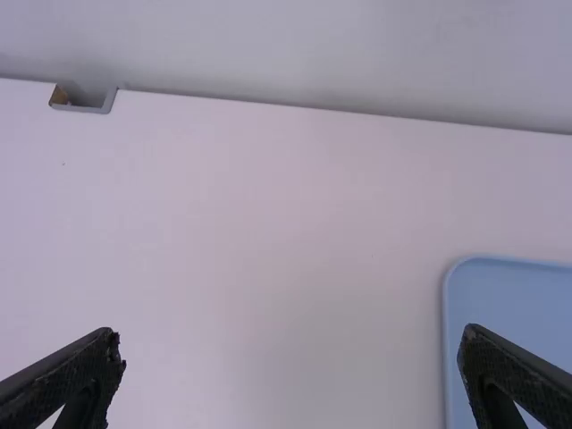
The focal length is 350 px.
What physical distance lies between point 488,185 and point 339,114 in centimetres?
15.8

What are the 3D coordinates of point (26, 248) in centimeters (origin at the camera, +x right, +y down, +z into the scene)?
(-22.6, 2.5, 30.0)

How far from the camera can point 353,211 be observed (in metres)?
0.317

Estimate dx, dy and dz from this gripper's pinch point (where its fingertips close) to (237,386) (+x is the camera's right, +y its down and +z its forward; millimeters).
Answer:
(-38, 92, 170)

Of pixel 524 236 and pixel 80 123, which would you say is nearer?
pixel 524 236

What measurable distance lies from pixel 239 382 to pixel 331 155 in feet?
0.700

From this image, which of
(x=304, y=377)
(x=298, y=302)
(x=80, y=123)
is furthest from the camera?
(x=80, y=123)

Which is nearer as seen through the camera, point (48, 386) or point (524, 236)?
point (48, 386)

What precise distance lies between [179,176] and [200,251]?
0.077m

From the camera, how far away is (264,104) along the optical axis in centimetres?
35.8

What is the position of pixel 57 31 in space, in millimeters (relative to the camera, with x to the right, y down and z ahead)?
(-219, -178, 331)

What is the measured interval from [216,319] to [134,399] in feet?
0.269

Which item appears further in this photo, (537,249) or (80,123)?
(80,123)

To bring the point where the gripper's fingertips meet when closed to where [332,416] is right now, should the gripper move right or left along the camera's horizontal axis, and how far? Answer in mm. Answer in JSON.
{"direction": "right", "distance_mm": 33}

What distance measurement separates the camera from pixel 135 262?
0.975 ft

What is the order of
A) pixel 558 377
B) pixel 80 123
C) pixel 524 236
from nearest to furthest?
pixel 558 377 → pixel 524 236 → pixel 80 123

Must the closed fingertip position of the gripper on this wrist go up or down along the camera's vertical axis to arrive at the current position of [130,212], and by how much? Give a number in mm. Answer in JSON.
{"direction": "up", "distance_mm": 41}

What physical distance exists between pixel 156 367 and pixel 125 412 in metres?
0.036

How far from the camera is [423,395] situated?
26.4 centimetres

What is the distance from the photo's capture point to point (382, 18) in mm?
280

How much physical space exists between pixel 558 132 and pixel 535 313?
21.3 centimetres

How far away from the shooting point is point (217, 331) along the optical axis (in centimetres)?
27.9

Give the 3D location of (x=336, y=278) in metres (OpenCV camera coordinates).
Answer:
(0.041, 0.050, 0.295)

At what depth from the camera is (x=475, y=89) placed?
33.7 cm

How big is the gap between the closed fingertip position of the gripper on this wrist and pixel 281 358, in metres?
0.192

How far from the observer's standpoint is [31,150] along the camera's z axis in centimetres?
33.5

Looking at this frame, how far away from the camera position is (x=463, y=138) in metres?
0.348
